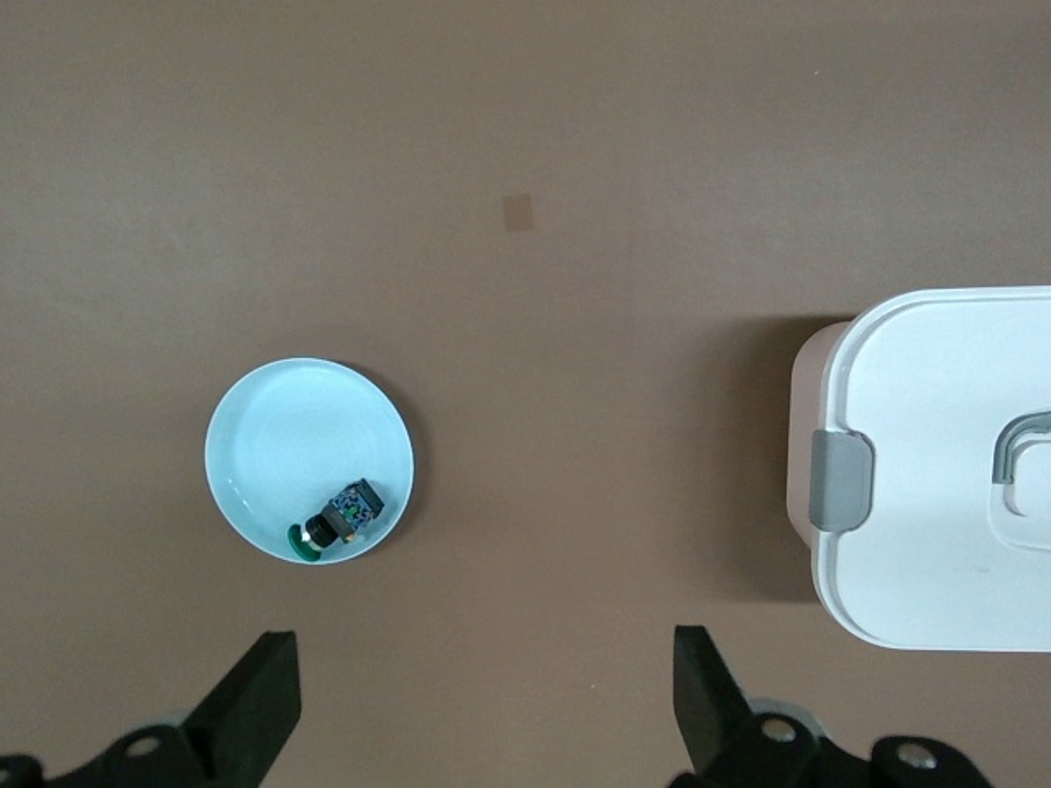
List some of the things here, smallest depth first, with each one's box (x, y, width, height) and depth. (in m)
white plastic storage box: [788, 287, 263, 365], 0.398 m
light blue plate: [205, 358, 209, 207], 0.566 m

